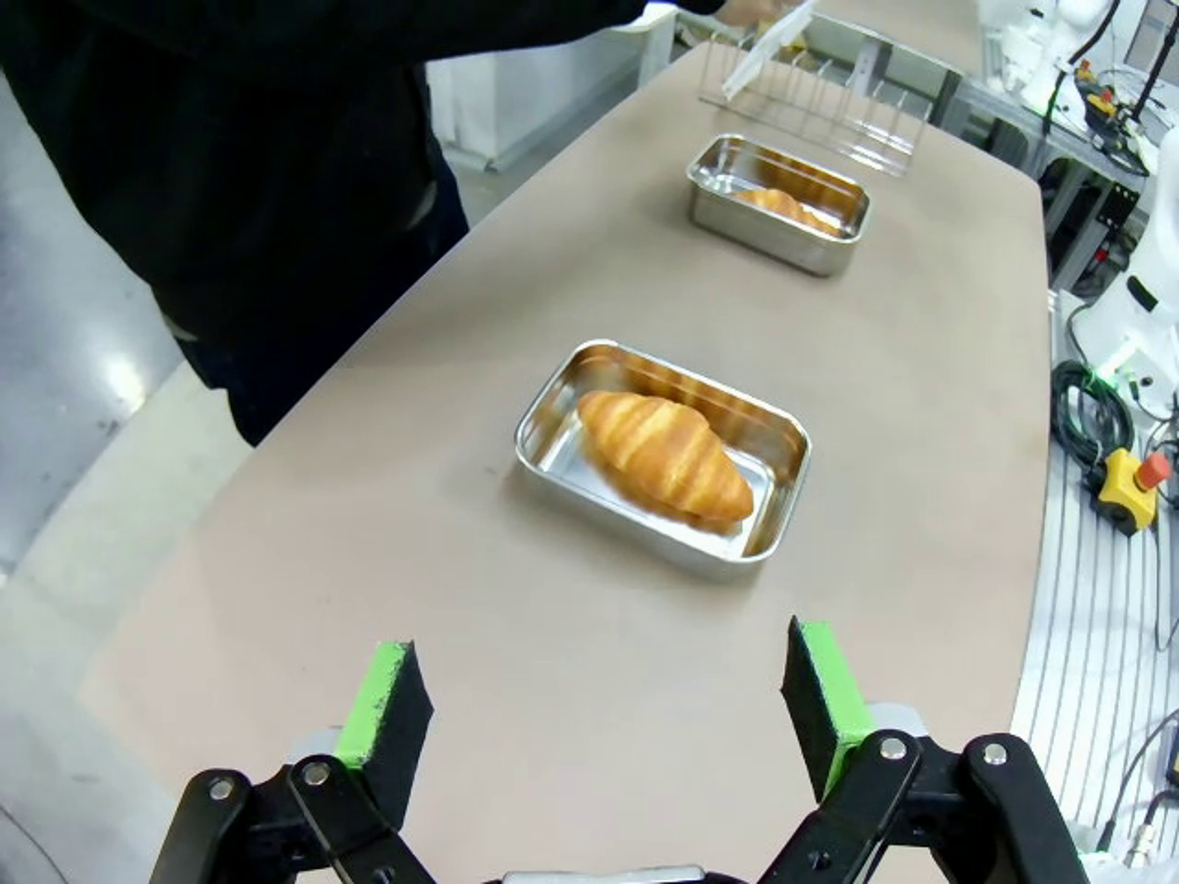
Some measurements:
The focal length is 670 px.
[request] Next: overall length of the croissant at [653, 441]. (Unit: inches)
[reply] 5.3 inches.
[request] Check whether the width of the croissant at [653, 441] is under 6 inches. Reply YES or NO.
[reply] YES.
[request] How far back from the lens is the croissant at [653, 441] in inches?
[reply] 18.0 inches.
